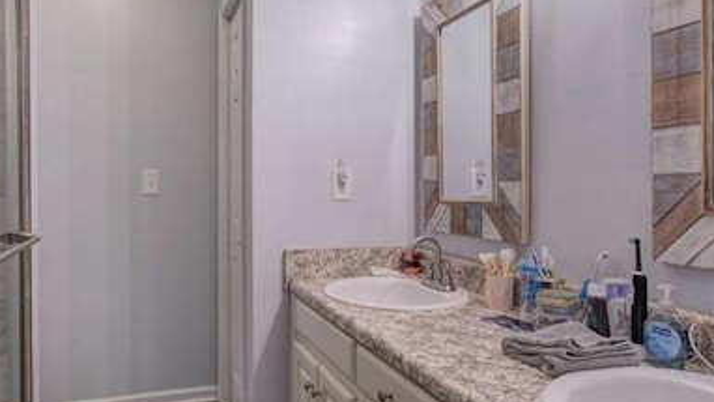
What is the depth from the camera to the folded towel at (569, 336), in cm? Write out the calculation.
Edges: (502, 343), (635, 345)
Real size across the line of sight: about 25.9 cm
Apparent size = sqrt((635 - 502)^2 + (345 - 343)^2) = 133 px
Focal length: about 520 px
Depth = focal length * real size / apparent size = 520 * 25.9 / 133 = 101.3 cm
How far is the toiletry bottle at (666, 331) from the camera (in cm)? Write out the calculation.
Edges: (667, 284), (667, 368)
Real size across the line of sight: about 15.9 cm
Apparent size = 368 - 284 = 84 px
Depth = focal length * real size / apparent size = 520 * 15.9 / 84 = 98.4 cm
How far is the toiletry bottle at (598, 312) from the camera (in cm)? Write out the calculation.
Edges: (595, 281), (599, 334)
Real size across the line of sight: about 11.7 cm
Apparent size = sqrt((599 - 595)^2 + (334 - 281)^2) = 53 px
Depth = focal length * real size / apparent size = 520 * 11.7 / 53 = 114.8 cm
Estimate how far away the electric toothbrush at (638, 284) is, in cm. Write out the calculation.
Edges: (639, 238), (639, 344)
Real size across the line of sight: about 22.4 cm
Apparent size = 344 - 238 = 106 px
Depth = focal length * real size / apparent size = 520 * 22.4 / 106 = 109.9 cm
